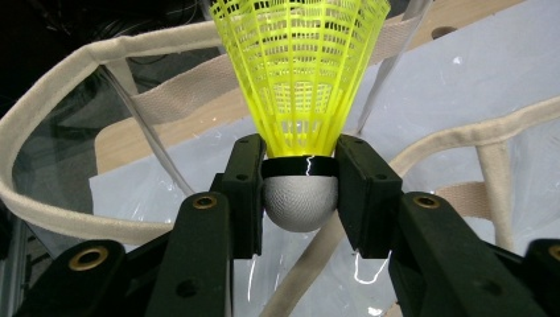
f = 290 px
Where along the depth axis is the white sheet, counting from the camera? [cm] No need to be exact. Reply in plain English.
Approximately 38 cm.
